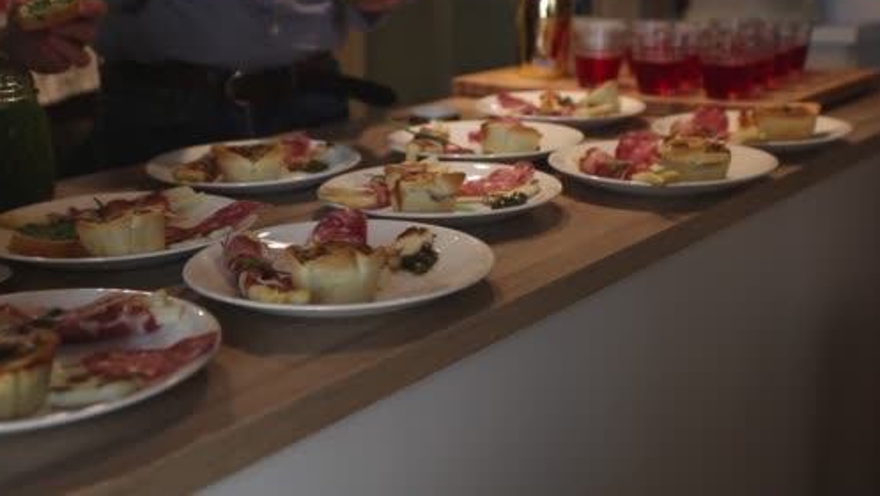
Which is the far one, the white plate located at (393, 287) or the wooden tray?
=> The wooden tray.
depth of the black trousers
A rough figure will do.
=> 2.3 m.
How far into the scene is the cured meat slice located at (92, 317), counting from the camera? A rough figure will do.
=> 1.4 m.
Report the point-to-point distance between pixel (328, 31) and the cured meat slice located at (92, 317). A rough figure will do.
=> 1.0 m.
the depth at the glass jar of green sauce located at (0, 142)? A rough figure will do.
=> 1.7 m.
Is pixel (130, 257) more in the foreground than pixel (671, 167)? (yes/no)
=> Yes.
